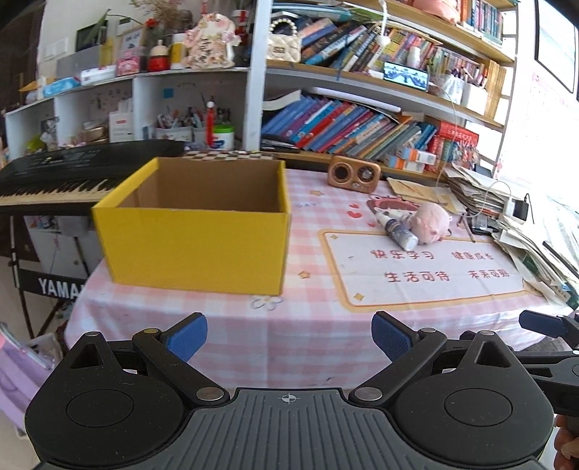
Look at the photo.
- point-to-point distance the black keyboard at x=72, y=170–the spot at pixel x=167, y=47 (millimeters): 486
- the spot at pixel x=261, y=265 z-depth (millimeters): 317
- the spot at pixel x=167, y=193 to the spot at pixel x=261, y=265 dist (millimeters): 281
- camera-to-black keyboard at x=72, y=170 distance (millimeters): 584
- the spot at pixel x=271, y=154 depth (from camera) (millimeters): 789
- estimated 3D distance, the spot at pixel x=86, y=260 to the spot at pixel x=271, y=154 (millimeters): 995
